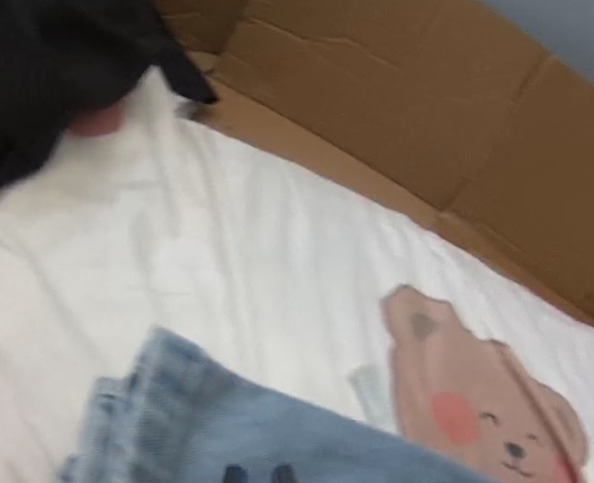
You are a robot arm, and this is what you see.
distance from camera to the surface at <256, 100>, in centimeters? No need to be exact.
Approximately 58 centimeters.
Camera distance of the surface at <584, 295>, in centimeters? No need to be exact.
Approximately 58 centimeters.
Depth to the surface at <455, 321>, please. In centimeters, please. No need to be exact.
Approximately 39 centimeters.
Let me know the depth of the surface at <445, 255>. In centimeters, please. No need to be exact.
Approximately 46 centimeters.
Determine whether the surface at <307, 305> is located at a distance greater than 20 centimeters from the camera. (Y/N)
Y.
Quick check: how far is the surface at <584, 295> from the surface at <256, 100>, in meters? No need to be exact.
Approximately 0.44 meters.
